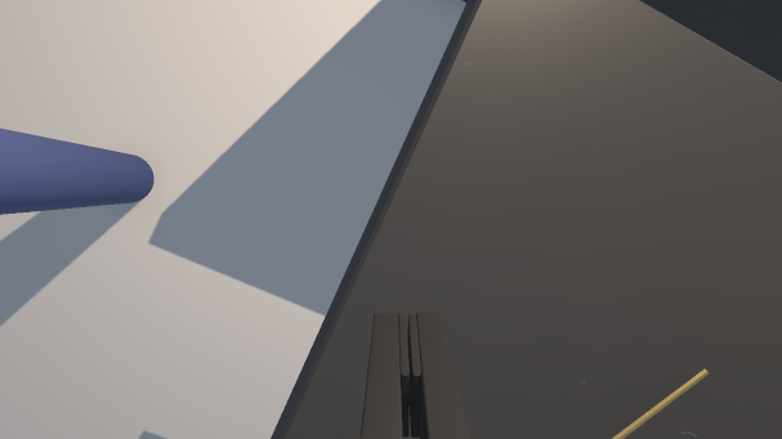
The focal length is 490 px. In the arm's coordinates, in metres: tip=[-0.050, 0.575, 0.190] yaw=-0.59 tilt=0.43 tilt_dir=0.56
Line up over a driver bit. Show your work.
Driver bit: at (661, 404)
Going straight down, the gripper lands at: (362, 279)
Offset right in the picture ≈ 0.161 m
Offset up in the picture ≈ -0.073 m
Picture right, in the arm's axes = (cos(yaw), sin(yaw)) = (cos(-0.59), sin(-0.59)) = (0.831, -0.556)
Picture up, in the arm's axes = (-sin(yaw), cos(yaw)) = (0.556, 0.831)
Move = offset right * picture right + offset up * picture up = 0.161 * (0.831, -0.556) + (-0.073) * (0.556, 0.831) = (0.093, -0.150) m
Target = tip + move = (-0.050, 0.575) + (0.093, -0.150) = (0.043, 0.425) m
Distance to move = sqrt(0.093^2 + (-0.150)^2) = 0.176 m
Lined up to begin with (within 0.02 m)? 0.176 >= 0.02, so no
